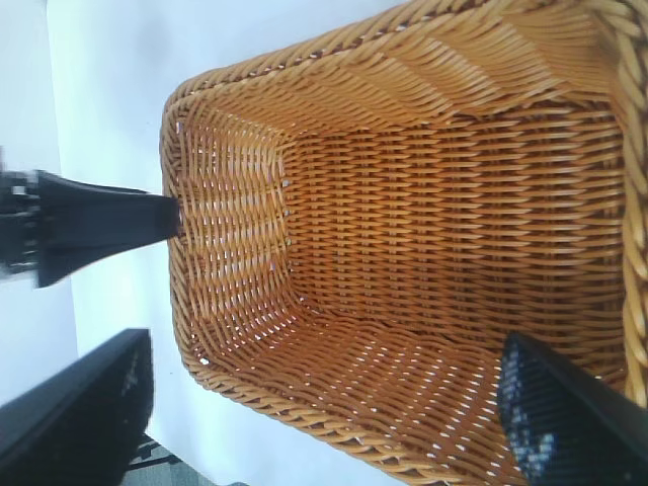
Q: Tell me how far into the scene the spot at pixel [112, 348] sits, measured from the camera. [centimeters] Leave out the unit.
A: 10.4
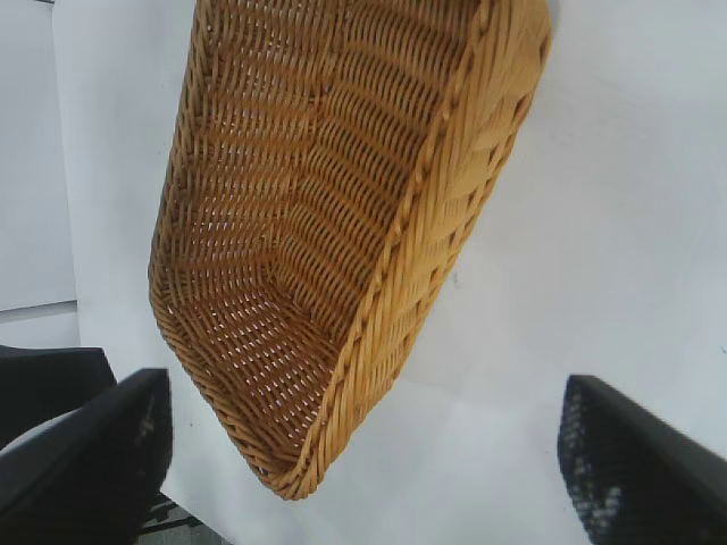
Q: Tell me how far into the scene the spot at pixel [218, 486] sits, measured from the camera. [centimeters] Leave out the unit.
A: 50.0
